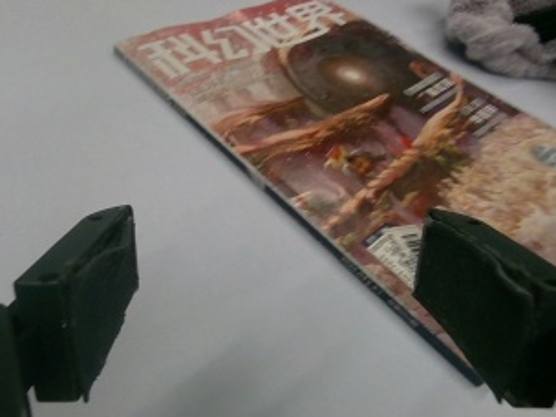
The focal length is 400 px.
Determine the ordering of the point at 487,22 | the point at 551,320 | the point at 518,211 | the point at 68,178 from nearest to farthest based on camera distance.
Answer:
the point at 551,320, the point at 68,178, the point at 518,211, the point at 487,22

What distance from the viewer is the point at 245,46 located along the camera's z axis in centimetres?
26.3

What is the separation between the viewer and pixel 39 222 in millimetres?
149

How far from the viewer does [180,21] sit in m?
0.293

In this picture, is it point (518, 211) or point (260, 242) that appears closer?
point (260, 242)

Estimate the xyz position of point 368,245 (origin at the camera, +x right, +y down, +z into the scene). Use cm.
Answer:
(3.7, 1.5, 16.9)

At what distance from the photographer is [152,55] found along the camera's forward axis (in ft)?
0.766

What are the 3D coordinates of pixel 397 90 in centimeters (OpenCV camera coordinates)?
(7.6, -7.5, 26.2)

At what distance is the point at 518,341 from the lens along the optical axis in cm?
7.2

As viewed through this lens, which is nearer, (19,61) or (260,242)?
(260,242)

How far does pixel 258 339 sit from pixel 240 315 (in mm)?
11

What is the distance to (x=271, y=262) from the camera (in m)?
0.163

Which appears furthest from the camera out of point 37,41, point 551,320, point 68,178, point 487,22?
point 487,22

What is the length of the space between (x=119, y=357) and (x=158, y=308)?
0.021 metres

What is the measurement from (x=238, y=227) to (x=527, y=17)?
318 millimetres

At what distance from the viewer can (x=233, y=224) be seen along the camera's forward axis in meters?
0.172

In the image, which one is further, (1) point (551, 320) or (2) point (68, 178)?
(2) point (68, 178)

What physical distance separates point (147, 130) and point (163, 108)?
21 mm

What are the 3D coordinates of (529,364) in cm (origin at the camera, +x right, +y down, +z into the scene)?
(4.2, 2.7, 7.2)

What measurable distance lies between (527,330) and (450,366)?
9.0 cm

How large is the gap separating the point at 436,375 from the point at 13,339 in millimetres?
137

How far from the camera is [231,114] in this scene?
0.687 feet

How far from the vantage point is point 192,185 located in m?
0.182
